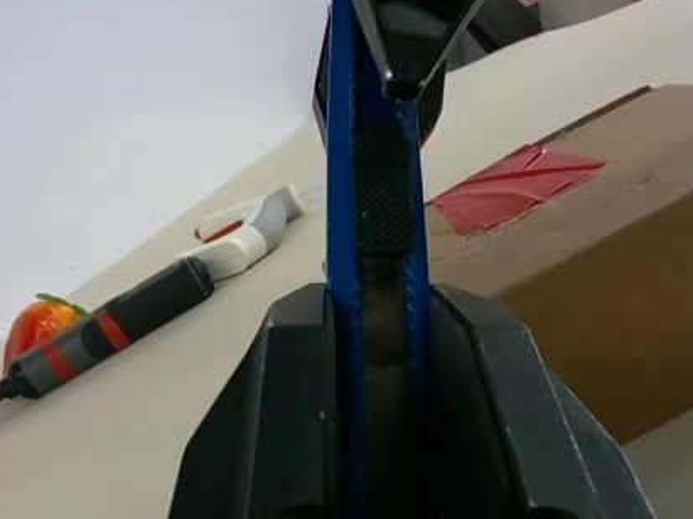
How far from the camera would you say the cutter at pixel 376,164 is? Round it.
It's about 10 centimetres away.
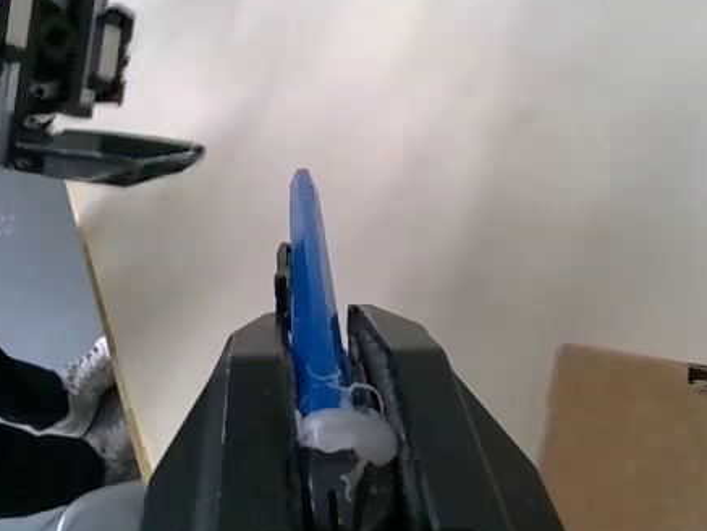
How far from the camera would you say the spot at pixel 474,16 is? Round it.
It's about 27 centimetres away.
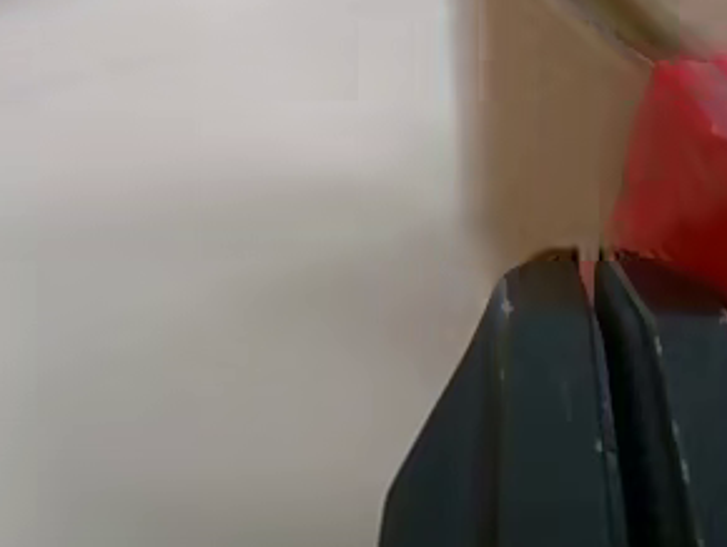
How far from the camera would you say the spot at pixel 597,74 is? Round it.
It's about 11 centimetres away.
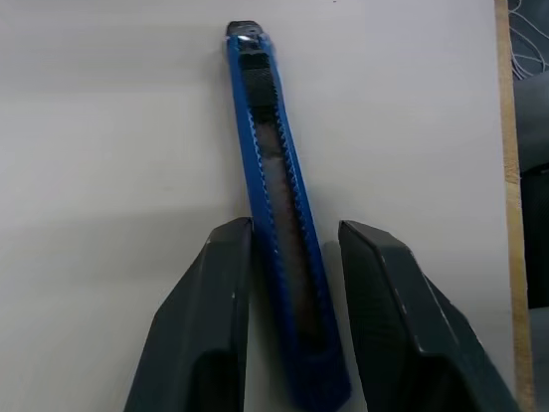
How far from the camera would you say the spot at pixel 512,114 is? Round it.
It's about 13 centimetres away.
